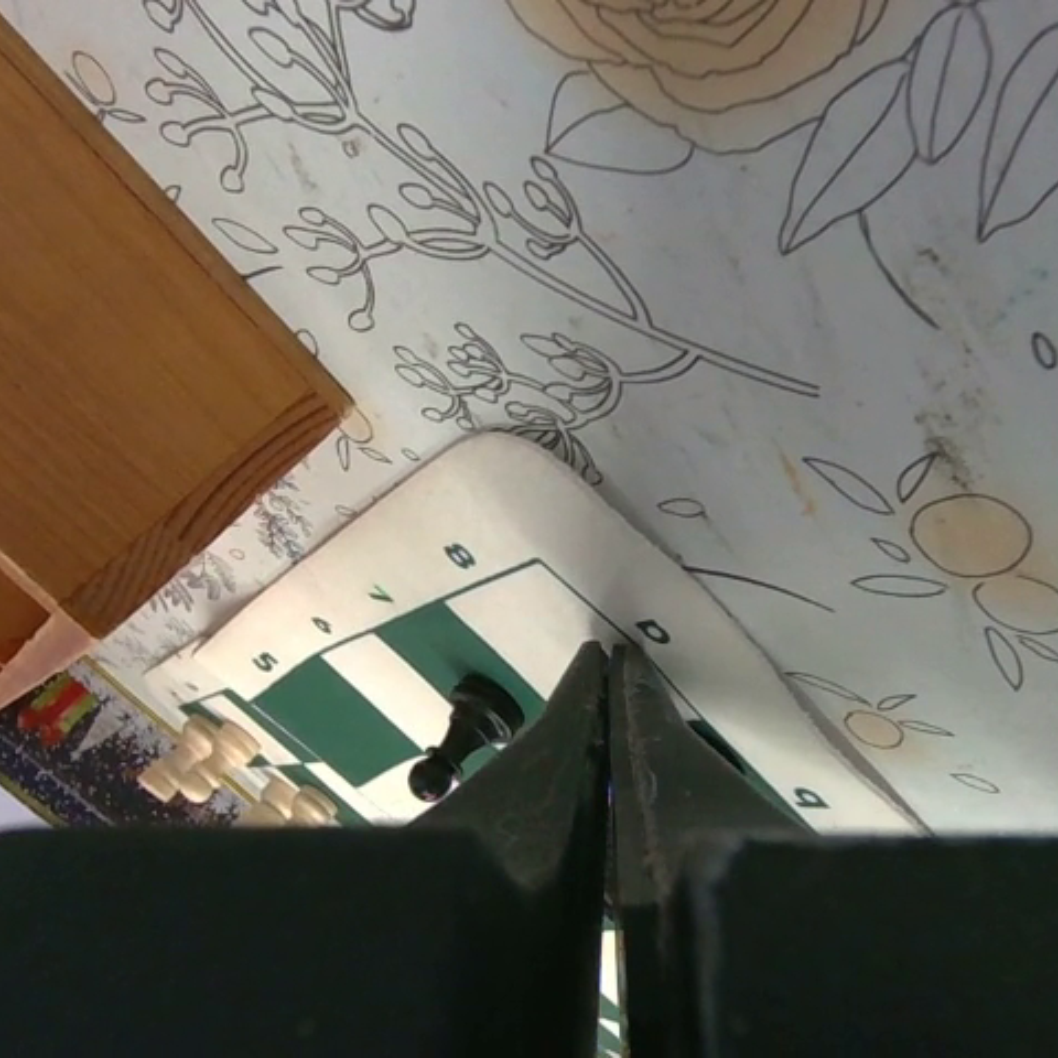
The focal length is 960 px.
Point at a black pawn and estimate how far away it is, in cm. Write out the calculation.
Location: (466, 728)
Endpoints: (408, 786), (503, 691)
Size in pixels = sqrt((503 - 408)**2 + (786 - 691)**2) = 134 px
Real size ~ 2.5 cm
Depth = focal length * real size / size in pixels = 960 * 2.5 / 134 = 17.9 cm
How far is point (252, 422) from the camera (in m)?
0.132
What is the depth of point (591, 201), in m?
0.092
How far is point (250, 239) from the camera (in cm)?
12.8
